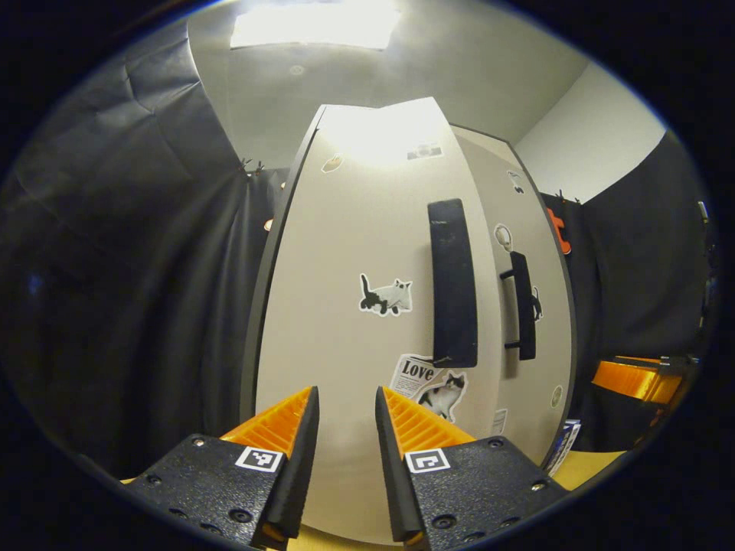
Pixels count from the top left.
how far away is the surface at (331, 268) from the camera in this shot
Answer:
approx. 269mm
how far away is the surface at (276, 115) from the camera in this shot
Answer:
approx. 1530mm
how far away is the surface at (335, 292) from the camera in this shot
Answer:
approx. 257mm
